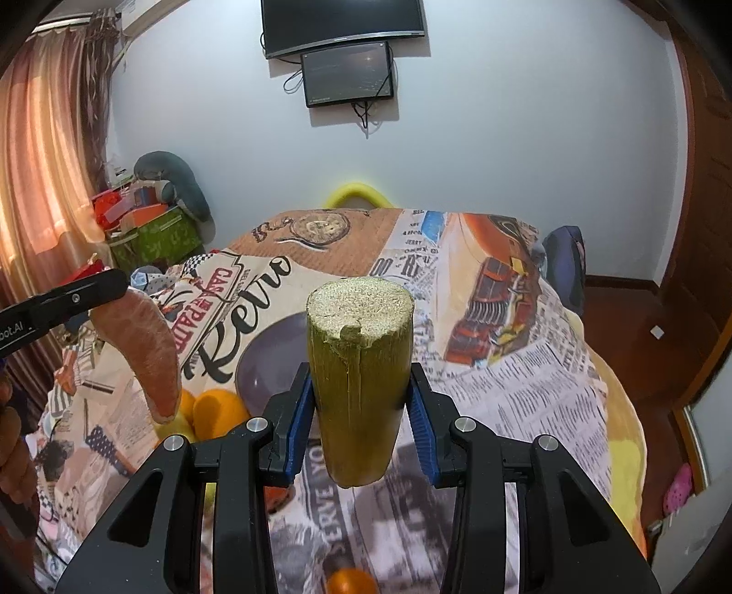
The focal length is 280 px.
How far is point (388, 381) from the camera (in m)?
0.090
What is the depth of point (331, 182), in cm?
130.1
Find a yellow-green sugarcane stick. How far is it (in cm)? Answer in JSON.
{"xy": [359, 320], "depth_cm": 8.4}
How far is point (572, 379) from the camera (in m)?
0.244
